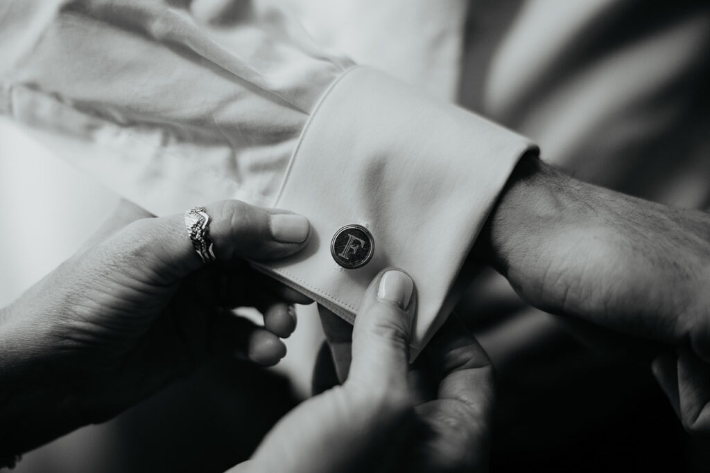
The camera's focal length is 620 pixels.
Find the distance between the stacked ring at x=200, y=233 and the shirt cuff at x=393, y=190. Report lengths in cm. About 7.6 centimeters.
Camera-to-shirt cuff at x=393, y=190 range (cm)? About 24.3 centimeters.
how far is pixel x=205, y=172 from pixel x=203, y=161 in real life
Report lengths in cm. About 0.5 centimeters.
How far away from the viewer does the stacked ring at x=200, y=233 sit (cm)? About 23.2 centimeters.
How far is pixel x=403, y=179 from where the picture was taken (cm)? About 24.2 centimeters.
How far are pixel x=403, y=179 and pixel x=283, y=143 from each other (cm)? About 5.4 centimeters.
